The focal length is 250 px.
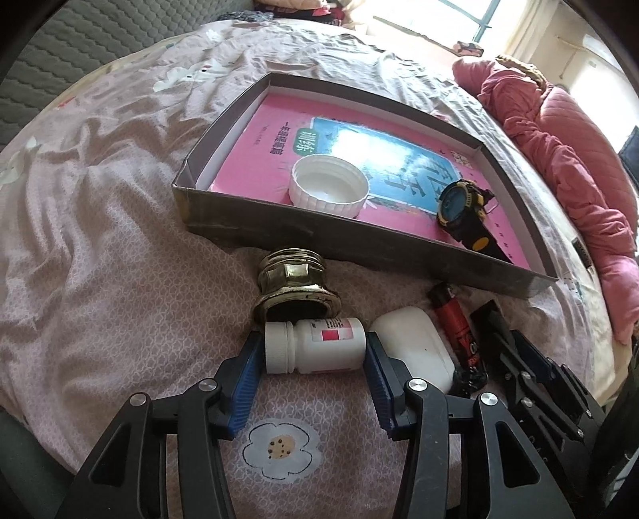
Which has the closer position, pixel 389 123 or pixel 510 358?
pixel 510 358

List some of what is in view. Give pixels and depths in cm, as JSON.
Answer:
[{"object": "brass fitting", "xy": [293, 286], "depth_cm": 10.6}, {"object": "pill bottle", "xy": [315, 345], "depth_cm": 10.4}]

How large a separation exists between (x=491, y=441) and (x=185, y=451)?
0.084 metres

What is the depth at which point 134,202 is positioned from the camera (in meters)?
0.122

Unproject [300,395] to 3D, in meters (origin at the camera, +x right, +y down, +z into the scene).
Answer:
(-0.007, 0.056, 0.105)

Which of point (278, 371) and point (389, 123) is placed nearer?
point (278, 371)

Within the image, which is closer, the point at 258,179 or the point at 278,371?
the point at 278,371

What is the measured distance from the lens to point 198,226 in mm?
124

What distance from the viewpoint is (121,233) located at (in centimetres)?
11.2

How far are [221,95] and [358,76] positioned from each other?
27.7 cm

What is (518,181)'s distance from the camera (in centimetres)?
30.5

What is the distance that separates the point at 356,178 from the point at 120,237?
0.506ft

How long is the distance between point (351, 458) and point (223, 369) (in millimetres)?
74

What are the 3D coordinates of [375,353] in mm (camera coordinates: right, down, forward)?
(25, 33, 96)

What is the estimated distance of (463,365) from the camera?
5.31 inches

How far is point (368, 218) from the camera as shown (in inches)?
6.29

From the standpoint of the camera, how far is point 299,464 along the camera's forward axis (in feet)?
0.290

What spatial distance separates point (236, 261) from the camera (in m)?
0.122
